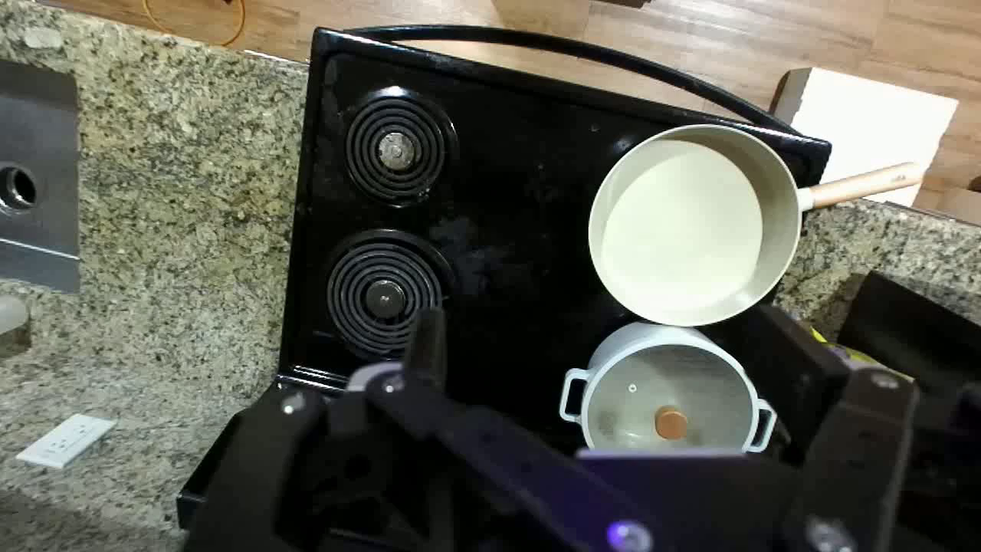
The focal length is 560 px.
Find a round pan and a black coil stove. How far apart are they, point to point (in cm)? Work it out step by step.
Round pan: at (682, 222), depth ≈ 68.8 cm
Black coil stove: at (521, 169), depth ≈ 69.7 cm
Difference in the image plane ≈ 20.8 cm
Depth difference = 69.7 − 68.8 = 0.9 cm
Straight-line distance = √(difference in the image plane² + depth difference²) = √(20.8² + 0.9²) = 20.8 cm
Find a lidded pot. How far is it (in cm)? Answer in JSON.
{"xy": [667, 392], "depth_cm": 80.4}
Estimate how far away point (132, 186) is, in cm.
76.3
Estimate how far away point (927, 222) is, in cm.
76.2
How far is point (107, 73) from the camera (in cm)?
72.2
